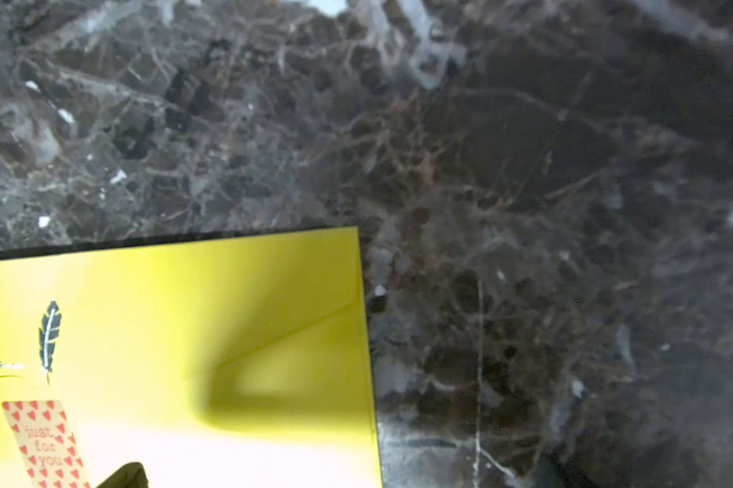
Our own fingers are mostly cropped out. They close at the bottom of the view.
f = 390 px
<question>Determine how far the end effector tips are from the yellow envelope.
A. 3.4 cm
B. 4.8 cm</question>
<answer>B</answer>
